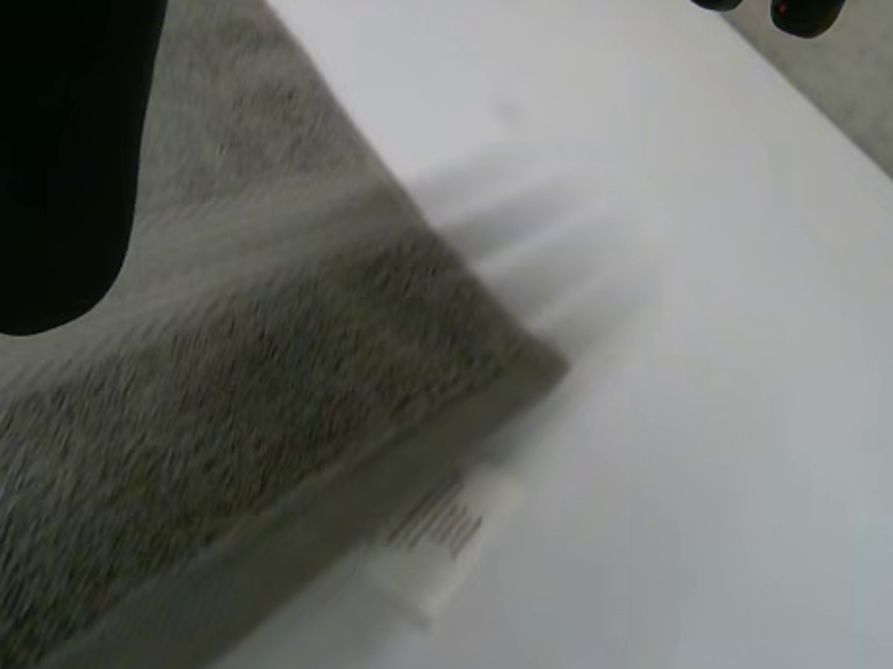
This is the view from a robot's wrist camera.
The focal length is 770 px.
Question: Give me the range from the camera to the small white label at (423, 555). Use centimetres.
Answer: The depth is 19.3 centimetres.

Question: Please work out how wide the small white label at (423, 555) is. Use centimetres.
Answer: I'd put it at 2.2 centimetres.

